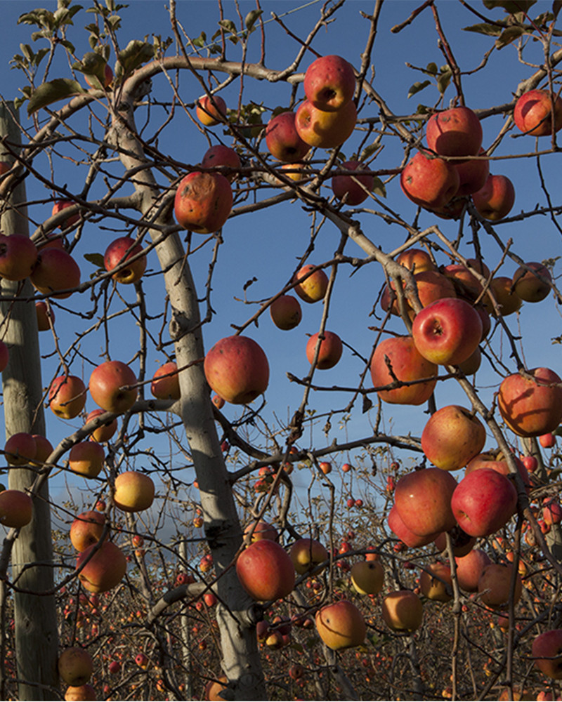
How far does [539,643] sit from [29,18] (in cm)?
305

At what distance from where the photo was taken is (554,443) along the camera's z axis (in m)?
5.36

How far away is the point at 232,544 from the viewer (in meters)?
2.31

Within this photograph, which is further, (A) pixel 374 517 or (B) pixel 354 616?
(A) pixel 374 517

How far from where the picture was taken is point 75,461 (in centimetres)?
255

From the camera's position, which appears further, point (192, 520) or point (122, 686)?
point (192, 520)

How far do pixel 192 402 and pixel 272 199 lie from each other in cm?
95

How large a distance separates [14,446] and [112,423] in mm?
449

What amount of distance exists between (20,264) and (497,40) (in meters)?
1.82

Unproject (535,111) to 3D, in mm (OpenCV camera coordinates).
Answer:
(761, -717, 1688)

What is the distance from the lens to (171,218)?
263cm

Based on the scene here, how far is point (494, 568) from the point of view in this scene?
5.78ft

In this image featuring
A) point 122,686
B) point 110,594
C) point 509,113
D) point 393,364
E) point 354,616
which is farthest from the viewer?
point 110,594

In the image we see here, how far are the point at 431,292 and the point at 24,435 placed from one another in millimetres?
2012

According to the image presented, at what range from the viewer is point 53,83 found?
1730 millimetres

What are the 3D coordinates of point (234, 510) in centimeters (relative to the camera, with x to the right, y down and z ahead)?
(-19, 66, 235)

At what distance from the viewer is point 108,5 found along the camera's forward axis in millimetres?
2281

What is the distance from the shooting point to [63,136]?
5.74ft

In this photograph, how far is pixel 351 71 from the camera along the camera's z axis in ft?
4.95

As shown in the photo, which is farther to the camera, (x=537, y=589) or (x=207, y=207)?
(x=537, y=589)

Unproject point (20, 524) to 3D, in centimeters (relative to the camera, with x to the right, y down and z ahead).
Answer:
(-114, 76, 247)

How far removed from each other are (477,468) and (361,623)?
1240 mm

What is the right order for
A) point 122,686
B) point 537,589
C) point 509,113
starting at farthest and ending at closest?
point 537,589 > point 122,686 > point 509,113
